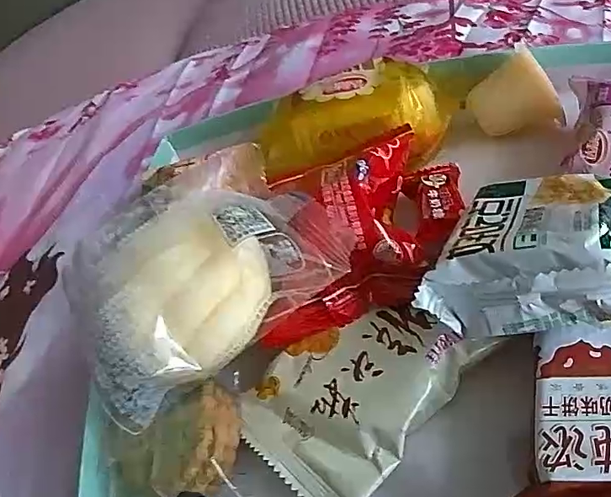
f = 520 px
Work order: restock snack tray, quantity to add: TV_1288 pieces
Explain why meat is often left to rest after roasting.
Resting lets the juices settle back through the meat, so less runs out when it is carved.

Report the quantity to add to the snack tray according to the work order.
The quantity to add is TV_1288 pieces.

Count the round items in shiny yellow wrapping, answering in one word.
One

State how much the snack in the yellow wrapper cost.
Can't tell from the photo.

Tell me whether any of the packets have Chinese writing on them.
Yes, some of the packets have Chinese writing on them.

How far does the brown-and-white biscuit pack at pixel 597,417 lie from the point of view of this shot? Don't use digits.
Twelve centimetres

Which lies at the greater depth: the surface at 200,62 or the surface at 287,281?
The surface at 200,62

